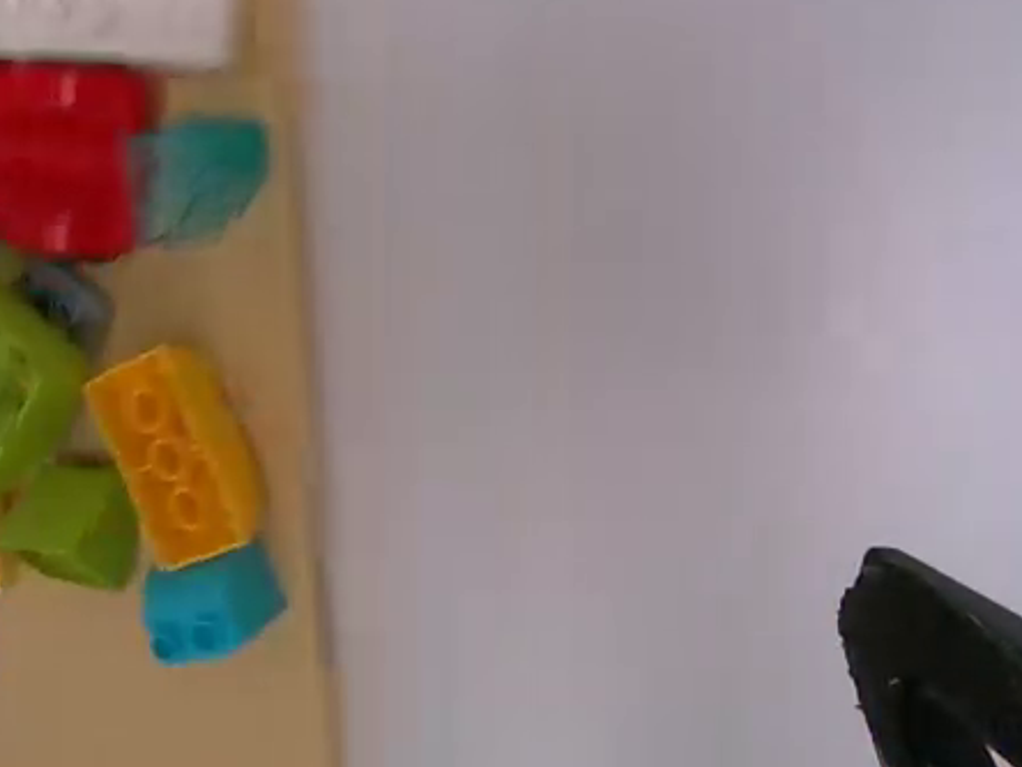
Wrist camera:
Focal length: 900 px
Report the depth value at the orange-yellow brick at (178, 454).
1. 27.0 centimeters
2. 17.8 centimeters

1.

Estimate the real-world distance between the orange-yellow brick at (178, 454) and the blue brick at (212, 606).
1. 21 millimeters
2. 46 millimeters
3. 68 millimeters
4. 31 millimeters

2.

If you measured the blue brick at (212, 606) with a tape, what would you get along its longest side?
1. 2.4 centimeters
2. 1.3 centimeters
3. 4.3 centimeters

3.

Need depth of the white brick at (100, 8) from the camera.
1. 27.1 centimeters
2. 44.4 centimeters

1.

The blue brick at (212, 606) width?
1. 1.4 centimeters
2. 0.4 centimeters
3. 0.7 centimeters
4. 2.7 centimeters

4.

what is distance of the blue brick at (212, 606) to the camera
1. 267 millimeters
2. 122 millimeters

1.

